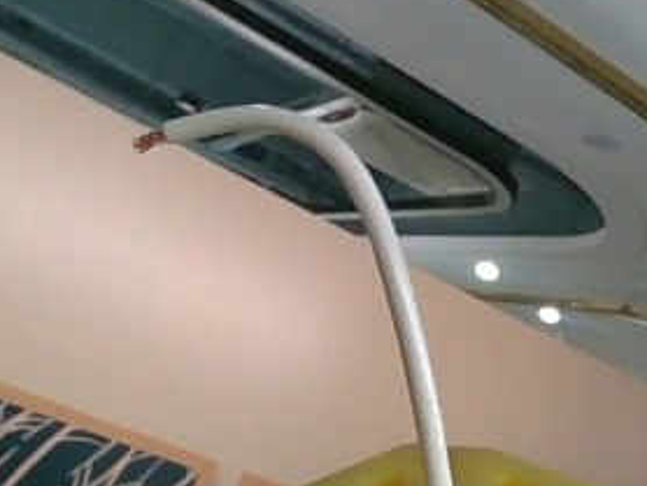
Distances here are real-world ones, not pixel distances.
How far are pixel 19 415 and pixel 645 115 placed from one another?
245.7cm

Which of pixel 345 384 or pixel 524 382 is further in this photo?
pixel 524 382

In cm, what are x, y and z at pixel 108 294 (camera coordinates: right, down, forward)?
(-14.7, 3.4, 66.1)

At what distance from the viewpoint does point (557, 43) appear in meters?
2.583

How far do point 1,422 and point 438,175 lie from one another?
12.219 ft

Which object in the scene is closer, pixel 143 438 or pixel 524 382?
pixel 143 438

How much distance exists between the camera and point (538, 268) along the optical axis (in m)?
4.993

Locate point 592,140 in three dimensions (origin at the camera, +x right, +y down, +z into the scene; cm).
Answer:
(95.1, -36.1, 316.4)

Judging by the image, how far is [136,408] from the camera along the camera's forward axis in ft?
2.206

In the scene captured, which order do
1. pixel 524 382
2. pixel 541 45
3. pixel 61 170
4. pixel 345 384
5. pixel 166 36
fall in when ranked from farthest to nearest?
pixel 166 36, pixel 541 45, pixel 524 382, pixel 345 384, pixel 61 170

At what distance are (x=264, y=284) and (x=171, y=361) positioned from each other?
0.285 feet

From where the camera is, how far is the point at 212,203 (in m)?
0.690

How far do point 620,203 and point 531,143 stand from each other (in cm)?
49.9

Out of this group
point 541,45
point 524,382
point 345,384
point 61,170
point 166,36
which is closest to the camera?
point 61,170

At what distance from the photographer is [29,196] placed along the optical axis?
639mm

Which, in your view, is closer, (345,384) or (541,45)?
(345,384)

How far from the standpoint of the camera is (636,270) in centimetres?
437.3

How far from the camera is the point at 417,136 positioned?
3.842 metres

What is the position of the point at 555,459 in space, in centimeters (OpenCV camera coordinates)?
(20.8, 19.3, 82.4)

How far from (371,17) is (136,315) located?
2499 mm

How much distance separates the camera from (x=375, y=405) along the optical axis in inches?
29.51

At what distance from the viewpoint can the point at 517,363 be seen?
2.644 ft

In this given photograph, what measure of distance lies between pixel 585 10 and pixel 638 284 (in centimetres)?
247.7
